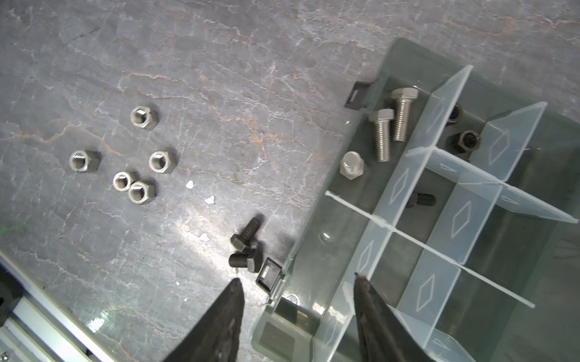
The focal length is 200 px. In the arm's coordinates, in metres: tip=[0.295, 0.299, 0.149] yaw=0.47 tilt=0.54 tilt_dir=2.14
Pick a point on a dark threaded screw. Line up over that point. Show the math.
Dark threaded screw: pixel (250, 229)
Going straight down, the gripper lands at: (301, 242)
Error right in the picture ~ -0.056 m
Error up in the picture ~ 0.005 m
Picture right, in the arm's axes = (cos(yaw), sin(yaw)) = (cos(0.47), sin(0.47)) = (0.892, 0.453)
Picture up, in the arm's axes = (-sin(yaw), cos(yaw)) = (-0.453, 0.892)
Move = error right * picture right + error up * picture up = -0.056 * (0.892, 0.453) + 0.005 * (-0.453, 0.892) = (-0.052, -0.021) m
Goal = tip + move = (0.295, 0.299) + (-0.052, -0.021) = (0.243, 0.278) m
Length of the move = sqrt((-0.052)**2 + (-0.021)**2) = 0.056 m
Lined up already (within 0.02 m)? 0.056 >= 0.02, so no
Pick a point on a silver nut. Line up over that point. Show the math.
Silver nut: pixel (83, 161)
Going straight down, the gripper lands at: (301, 242)
Error right in the picture ~ -0.262 m
Error up in the picture ~ 0.074 m
Picture right, in the arm's axes = (cos(yaw), sin(yaw)) = (cos(0.47), sin(0.47)) = (0.892, 0.453)
Picture up, in the arm's axes = (-sin(yaw), cos(yaw)) = (-0.453, 0.892)
Move = error right * picture right + error up * picture up = -0.262 * (0.892, 0.453) + 0.074 * (-0.453, 0.892) = (-0.267, -0.053) m
Goal = tip + move = (0.295, 0.299) + (-0.267, -0.053) = (0.028, 0.246) m
Length of the move = sqrt((-0.267)**2 + (-0.053)**2) = 0.272 m
Lined up already (within 0.02 m)? 0.272 >= 0.02, so no
